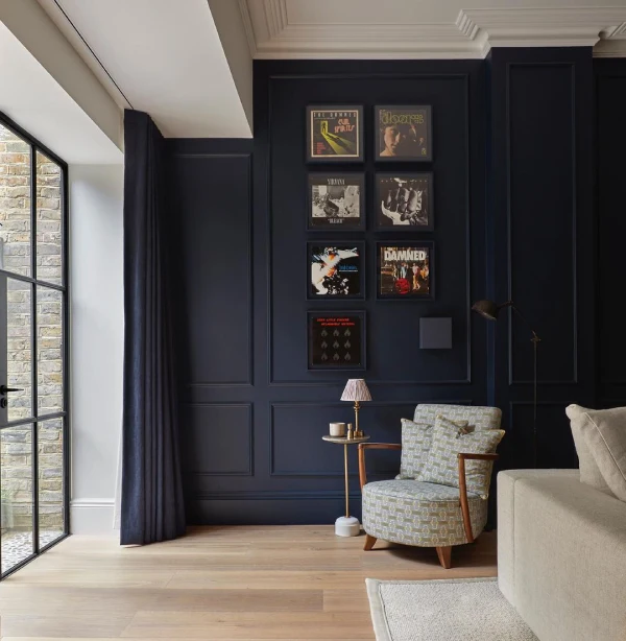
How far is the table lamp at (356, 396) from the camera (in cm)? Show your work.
Endpoints: (361, 378), (355, 437)
Real span ≈ 38.2 cm
Apparent span = √((361 - 355)² + (437 - 378)²) = 59 px
Focal length ≈ 670 px
Depth = focal length × real span / apparent span = 670 × 38.2 / 59 = 433.8 cm
